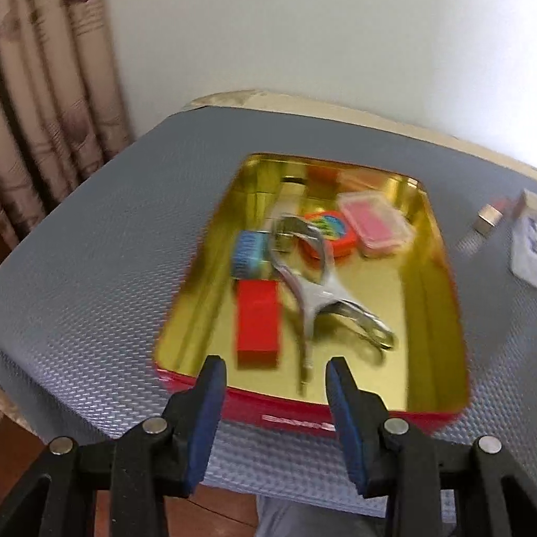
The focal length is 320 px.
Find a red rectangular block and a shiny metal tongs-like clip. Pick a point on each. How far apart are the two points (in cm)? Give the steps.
Red rectangular block: pixel (258, 325), depth ≈ 22.0 cm
Shiny metal tongs-like clip: pixel (317, 288), depth ≈ 22.3 cm
Gap across the image ≈ 4.9 cm
Depth gap = 22.3 − 22.0 = 0.3 cm
Distance = √(gap across the image² + depth gap²) = √(4.9² + 0.3²) = 4.9 cm
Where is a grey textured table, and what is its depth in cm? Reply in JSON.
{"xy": [87, 251], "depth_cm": 29.2}
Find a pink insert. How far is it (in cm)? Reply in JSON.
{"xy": [377, 227], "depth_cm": 28.5}
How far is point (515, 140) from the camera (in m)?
0.459
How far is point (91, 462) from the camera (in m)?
0.062
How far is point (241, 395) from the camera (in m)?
0.146
